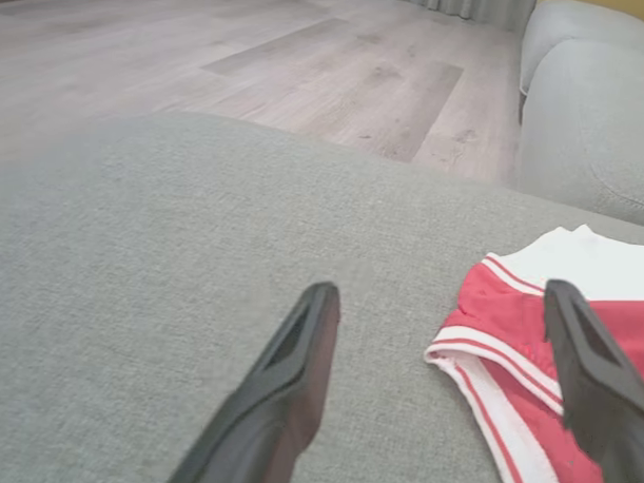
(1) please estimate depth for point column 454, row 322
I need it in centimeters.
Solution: 24.0
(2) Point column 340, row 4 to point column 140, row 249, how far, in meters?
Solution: 2.963
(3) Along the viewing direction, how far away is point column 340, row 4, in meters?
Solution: 2.936
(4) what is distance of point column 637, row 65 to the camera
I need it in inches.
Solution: 41.1
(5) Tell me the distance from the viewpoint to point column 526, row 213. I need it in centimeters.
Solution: 37.6
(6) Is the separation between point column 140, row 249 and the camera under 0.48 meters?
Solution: yes
